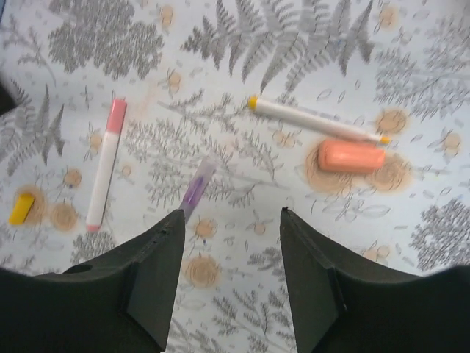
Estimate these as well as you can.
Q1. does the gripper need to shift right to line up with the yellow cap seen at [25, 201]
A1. no

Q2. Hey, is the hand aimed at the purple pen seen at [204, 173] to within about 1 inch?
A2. no

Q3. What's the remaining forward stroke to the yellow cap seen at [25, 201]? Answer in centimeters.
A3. 8.0 centimeters along the approach axis.

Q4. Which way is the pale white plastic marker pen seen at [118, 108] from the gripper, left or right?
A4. Left for the pale white plastic marker pen seen at [118, 108].

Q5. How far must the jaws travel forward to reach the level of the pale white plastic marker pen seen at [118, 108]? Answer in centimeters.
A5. The pale white plastic marker pen seen at [118, 108]: 13.4 centimeters.

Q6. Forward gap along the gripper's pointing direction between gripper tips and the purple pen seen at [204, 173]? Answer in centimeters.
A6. Estimated 8.4 centimeters.

